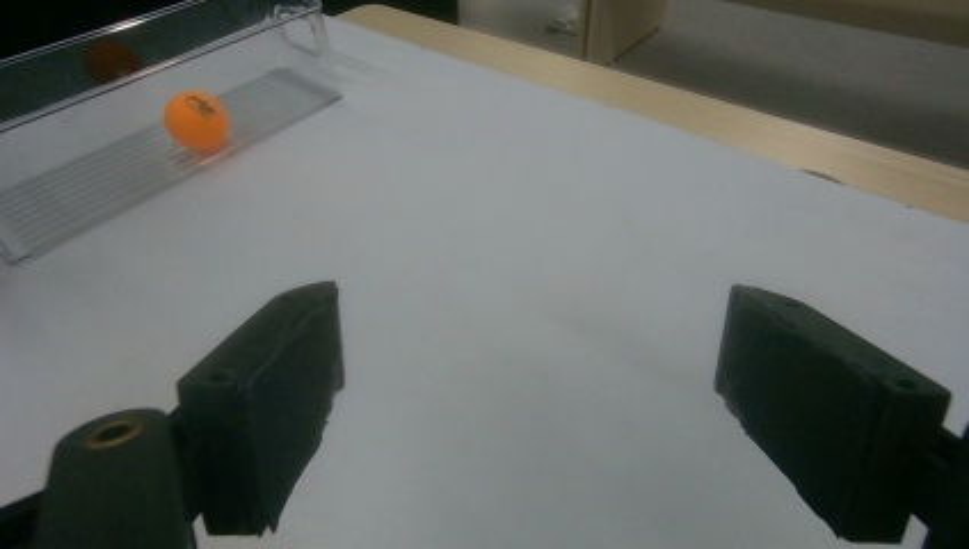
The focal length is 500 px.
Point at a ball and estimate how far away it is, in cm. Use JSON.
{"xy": [195, 122], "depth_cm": 33.8}
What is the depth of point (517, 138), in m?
0.360
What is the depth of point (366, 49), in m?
0.477
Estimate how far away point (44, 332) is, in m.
0.260
